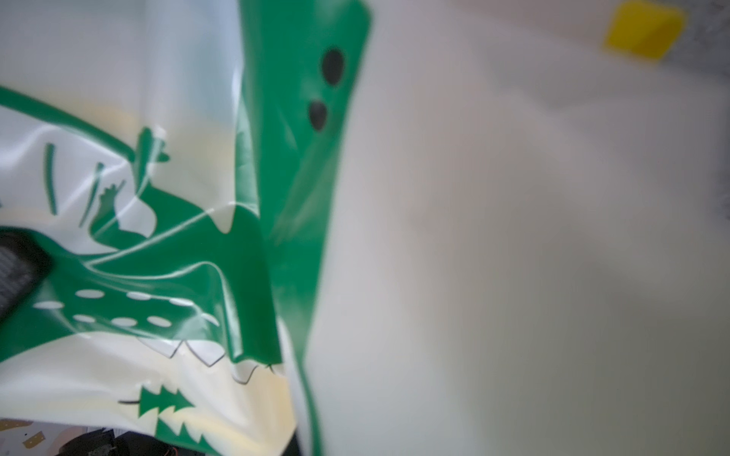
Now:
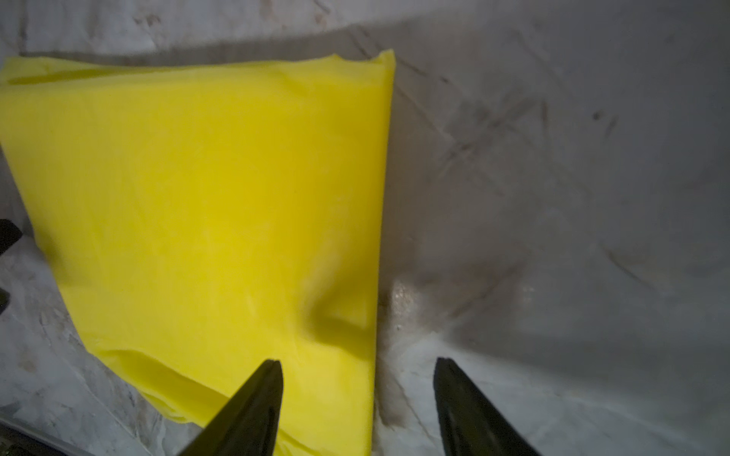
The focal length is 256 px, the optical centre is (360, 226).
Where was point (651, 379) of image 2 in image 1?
out of view
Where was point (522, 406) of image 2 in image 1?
out of view
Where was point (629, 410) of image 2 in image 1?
out of view
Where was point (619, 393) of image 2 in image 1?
out of view
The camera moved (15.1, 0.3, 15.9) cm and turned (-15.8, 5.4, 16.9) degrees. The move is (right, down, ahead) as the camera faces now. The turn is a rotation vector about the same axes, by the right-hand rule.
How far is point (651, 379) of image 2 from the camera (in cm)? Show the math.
In image 1: out of view, so can't triangulate
Depth by eye: about 8.6 cm
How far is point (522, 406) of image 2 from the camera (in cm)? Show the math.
In image 1: out of view, so can't triangulate
Depth by eye: about 10.3 cm
